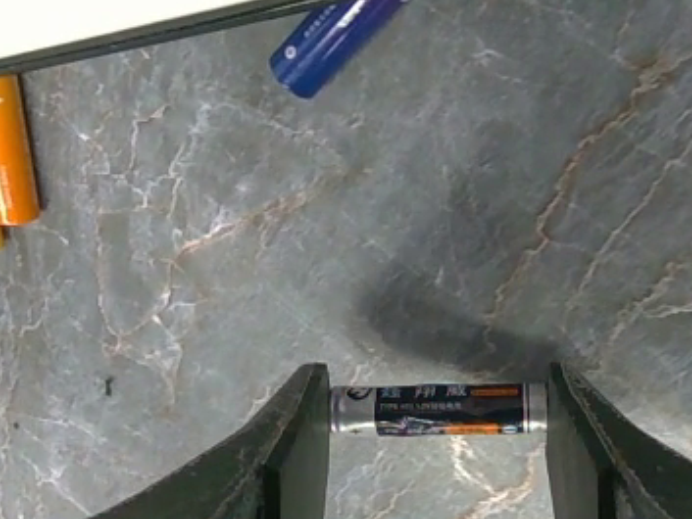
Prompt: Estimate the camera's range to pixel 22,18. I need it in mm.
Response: 147 mm

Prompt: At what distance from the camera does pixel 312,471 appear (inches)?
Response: 4.9 in

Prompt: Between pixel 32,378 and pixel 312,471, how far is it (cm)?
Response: 11.8 cm

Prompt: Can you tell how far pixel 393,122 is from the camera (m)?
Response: 0.143 m

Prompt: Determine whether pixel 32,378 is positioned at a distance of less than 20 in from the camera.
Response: Yes

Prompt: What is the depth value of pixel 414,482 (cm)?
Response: 17.2 cm

